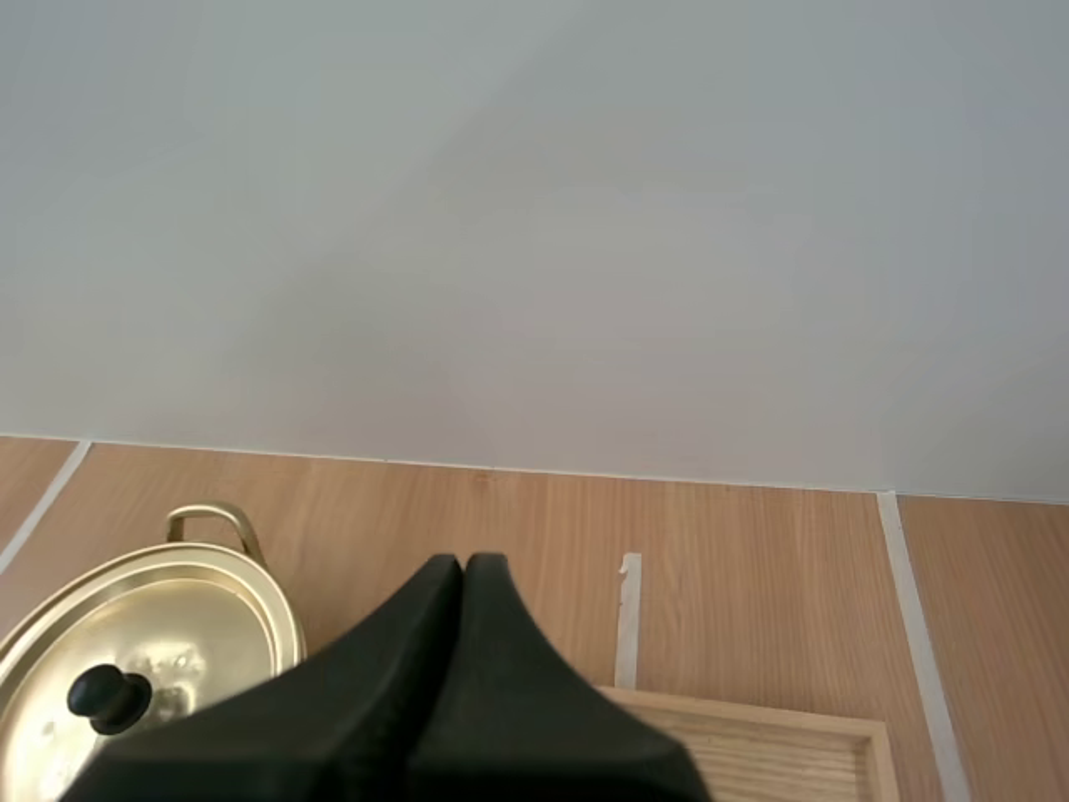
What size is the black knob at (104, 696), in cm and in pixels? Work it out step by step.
True size ≈ 3.4 cm
Edges: (74, 681), (141, 714)
Size in pixels = √((141 − 74)² + (714 − 681)²) = 75 px
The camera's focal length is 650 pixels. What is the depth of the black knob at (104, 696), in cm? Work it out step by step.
Depth = focal length × true size ÷ size in pixels = 650 × 3.4 ÷ 75 = 29.5 cm
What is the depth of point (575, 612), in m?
0.401
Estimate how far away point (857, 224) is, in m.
0.285
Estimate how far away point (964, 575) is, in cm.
38.9
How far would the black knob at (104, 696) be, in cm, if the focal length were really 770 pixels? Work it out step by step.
Depth = focal length × true size ÷ size in pixels = 770 × 3.4 ÷ 75 = 34.9 cm
